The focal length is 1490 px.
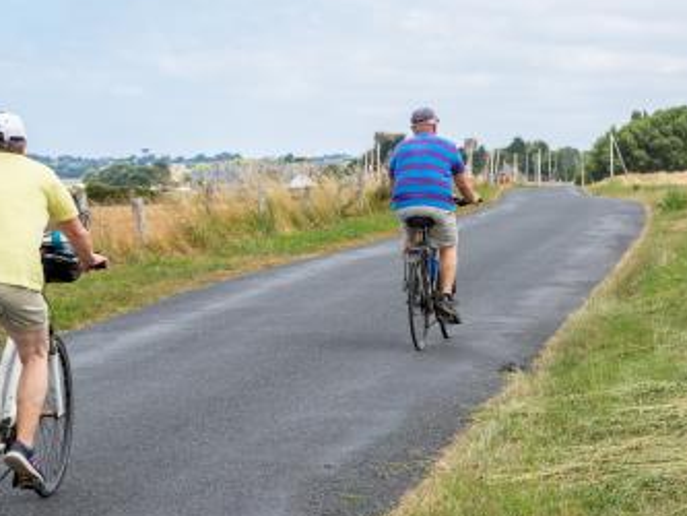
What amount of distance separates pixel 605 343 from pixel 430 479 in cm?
522

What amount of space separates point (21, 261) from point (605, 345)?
6.88 m

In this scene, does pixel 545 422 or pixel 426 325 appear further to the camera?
pixel 426 325

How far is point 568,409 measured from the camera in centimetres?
952

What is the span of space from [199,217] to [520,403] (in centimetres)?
1823

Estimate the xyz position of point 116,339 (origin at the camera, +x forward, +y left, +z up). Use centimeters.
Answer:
(1466, 222, -80)

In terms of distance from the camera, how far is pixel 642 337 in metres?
13.0

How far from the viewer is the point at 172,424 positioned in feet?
33.0

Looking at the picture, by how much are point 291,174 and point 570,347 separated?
22508 mm

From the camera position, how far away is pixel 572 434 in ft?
28.5

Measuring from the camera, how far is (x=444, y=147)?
13.7 metres

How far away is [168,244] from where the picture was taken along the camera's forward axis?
25669 millimetres

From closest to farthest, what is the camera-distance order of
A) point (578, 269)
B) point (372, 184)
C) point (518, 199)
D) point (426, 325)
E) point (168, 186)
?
point (426, 325)
point (578, 269)
point (168, 186)
point (372, 184)
point (518, 199)

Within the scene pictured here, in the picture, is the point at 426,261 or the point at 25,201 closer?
the point at 25,201

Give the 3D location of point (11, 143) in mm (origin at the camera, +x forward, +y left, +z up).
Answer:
(7326, 1628, 561)

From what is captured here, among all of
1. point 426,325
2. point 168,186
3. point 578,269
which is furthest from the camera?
point 168,186

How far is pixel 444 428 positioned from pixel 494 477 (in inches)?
82.3

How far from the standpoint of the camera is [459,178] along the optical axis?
1373 centimetres

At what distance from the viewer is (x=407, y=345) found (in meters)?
13.9

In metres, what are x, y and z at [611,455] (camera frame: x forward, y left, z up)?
(7.95, -1.43, -1.05)

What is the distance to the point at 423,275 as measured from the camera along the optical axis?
13.9 meters

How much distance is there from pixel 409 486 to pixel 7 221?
8.59 feet

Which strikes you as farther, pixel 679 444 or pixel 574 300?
pixel 574 300
